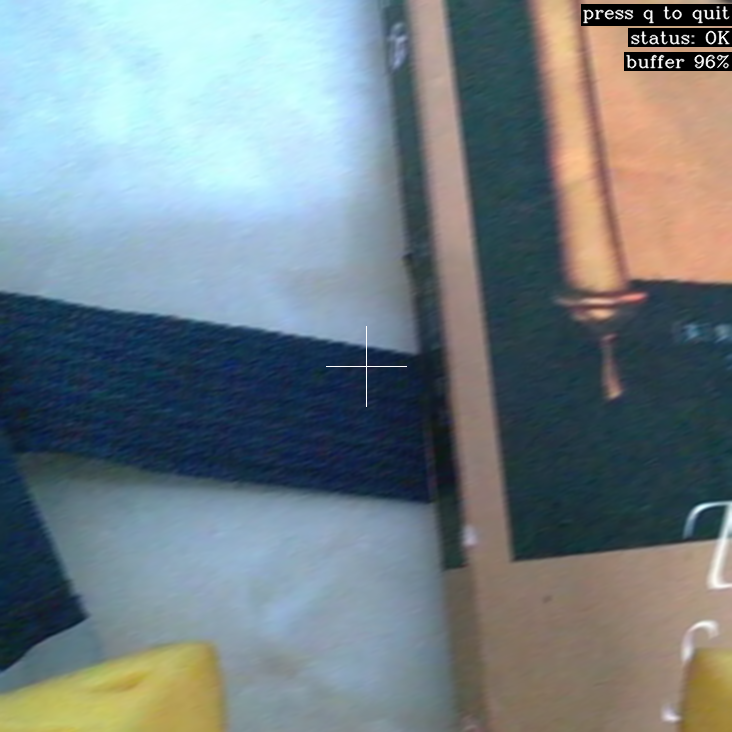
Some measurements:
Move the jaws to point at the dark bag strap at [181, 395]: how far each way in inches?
1.6 inches to the left and 0.8 inches up, roughly.
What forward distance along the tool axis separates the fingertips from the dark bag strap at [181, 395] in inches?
Roughly 1.5 inches ahead of the tips.
